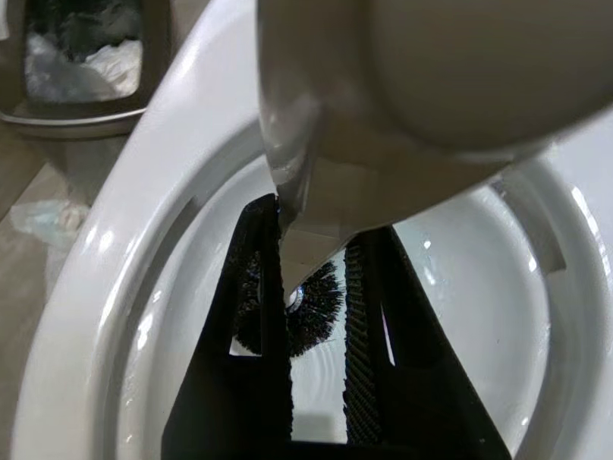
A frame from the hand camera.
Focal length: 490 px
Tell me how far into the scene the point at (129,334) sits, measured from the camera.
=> 31.2 cm
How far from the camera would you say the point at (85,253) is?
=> 28.9 cm
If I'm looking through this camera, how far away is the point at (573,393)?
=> 31.9 cm
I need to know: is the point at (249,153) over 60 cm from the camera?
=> no
